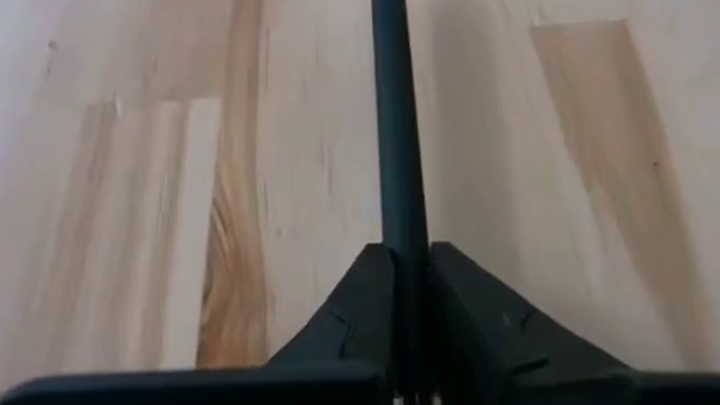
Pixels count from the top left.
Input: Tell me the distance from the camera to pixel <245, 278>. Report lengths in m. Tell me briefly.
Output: The camera sees pixel <245, 278> at a depth of 0.126m.
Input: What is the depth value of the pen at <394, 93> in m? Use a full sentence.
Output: Along the camera's viewing axis, the pen at <394, 93> is 0.114m out.
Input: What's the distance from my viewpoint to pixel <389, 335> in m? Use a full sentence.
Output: Seen from the camera, pixel <389, 335> lies at a depth of 0.070m.
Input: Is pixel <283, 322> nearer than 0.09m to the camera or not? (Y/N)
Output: N
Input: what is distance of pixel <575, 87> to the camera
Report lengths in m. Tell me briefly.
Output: The depth at pixel <575, 87> is 0.150m.
